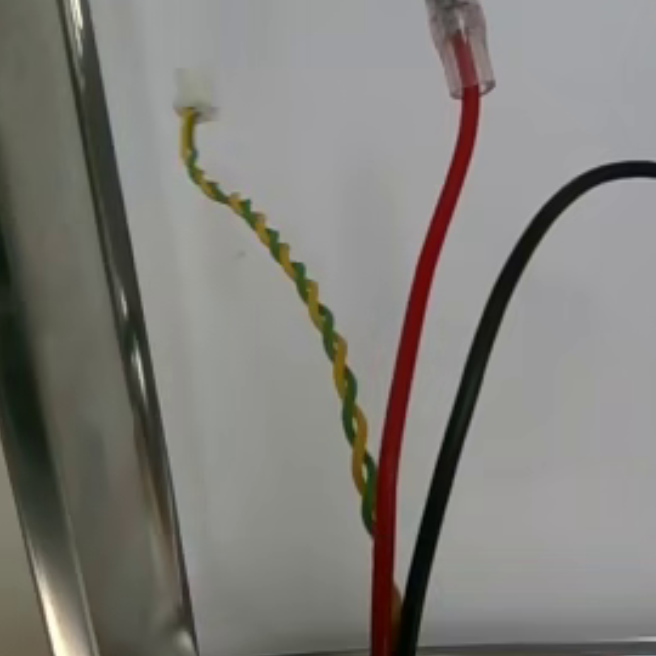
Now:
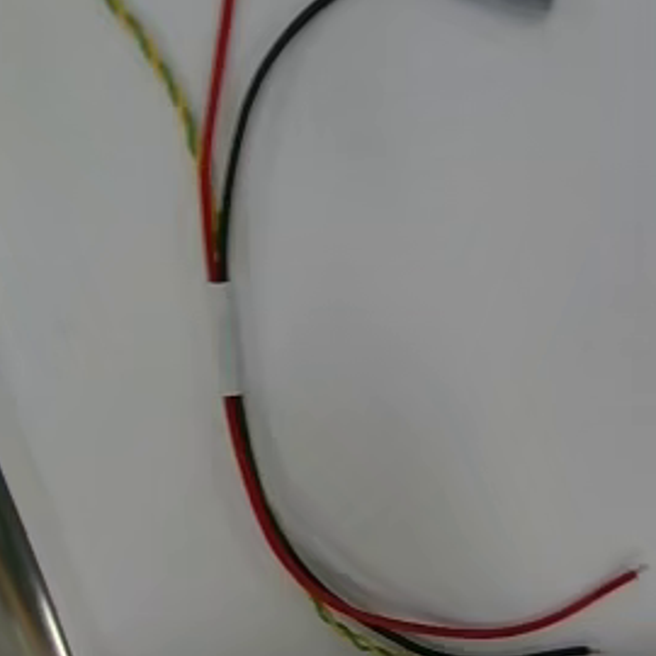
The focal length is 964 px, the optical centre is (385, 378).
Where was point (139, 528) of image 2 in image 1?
[274, 451]
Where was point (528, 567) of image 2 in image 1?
[624, 531]
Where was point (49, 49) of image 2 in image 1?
[287, 2]
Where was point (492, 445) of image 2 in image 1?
[614, 416]
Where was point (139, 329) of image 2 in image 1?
[315, 266]
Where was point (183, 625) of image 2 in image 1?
[296, 547]
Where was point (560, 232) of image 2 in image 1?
out of view
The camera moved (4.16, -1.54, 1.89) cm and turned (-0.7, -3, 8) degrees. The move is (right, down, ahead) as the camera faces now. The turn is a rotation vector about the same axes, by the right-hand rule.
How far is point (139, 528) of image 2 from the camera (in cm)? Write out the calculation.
Same point in image 1: (274, 451)
Lens distortion: small
Corrected for the turn = (274, 451) rotated by (0.7, 3, -8) degrees = (335, 450)
Shift in x = 335 - 139 = 196 px
Pixels from centre = 335 - 385 = -50 px
Depth = (focal length · move right - pixels from centre · move ahead) / shift = (964 · 4.16 - (-50) · 1.89) / 196 = (4010.24 - (-94.5)) / 196 = 4104.74 / 196 = 20.9 cm
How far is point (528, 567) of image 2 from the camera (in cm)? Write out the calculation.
Same point in image 1: (624, 531)
Lens distortion: small
Corrected for the turn = (624, 531) rotated by (0.7, 3, -8) degrees = (696, 482)
Shift in x = 696 - 528 = 168 px
Pixels from centre = 696 - 385 = 311 px
Depth = (focal length · move right - pixels from centre · move ahead) / shift = (964 · 4.16 - 311 · 1.89) / 168 = (4010.24 - 587.79) / 168 = 3422.45 / 168 = 20.4 cm
